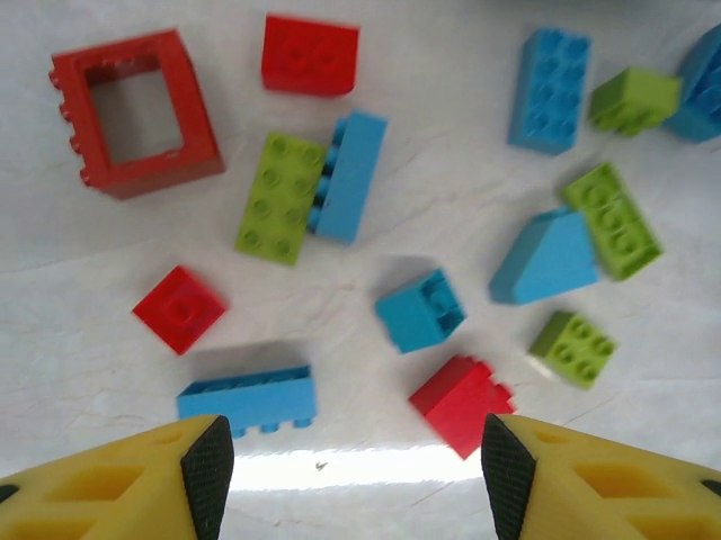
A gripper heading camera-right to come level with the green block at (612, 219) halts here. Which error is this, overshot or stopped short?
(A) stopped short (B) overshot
A
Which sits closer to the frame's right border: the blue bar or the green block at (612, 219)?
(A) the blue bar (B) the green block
B
